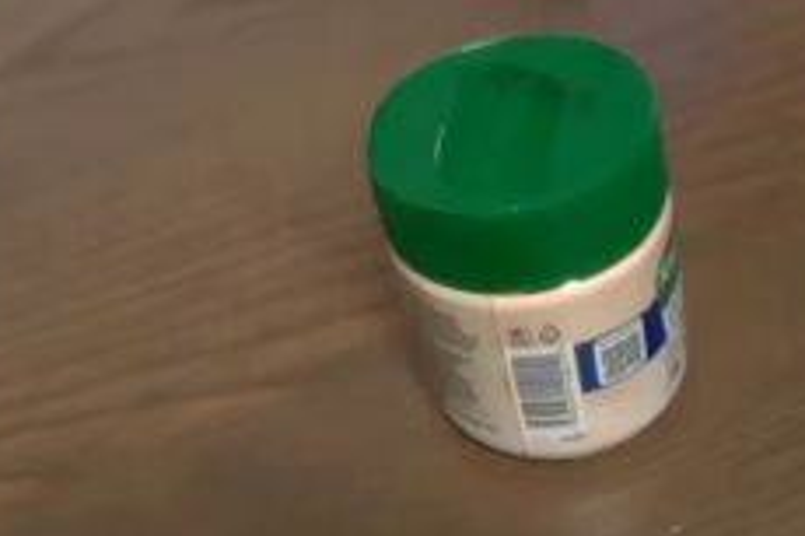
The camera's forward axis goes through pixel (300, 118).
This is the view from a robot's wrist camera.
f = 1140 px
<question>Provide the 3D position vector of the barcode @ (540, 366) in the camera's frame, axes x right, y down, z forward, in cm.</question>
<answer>5.4, 5.6, 25.6</answer>
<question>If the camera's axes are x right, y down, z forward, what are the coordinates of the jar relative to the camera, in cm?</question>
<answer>4.6, 0.8, 24.7</answer>
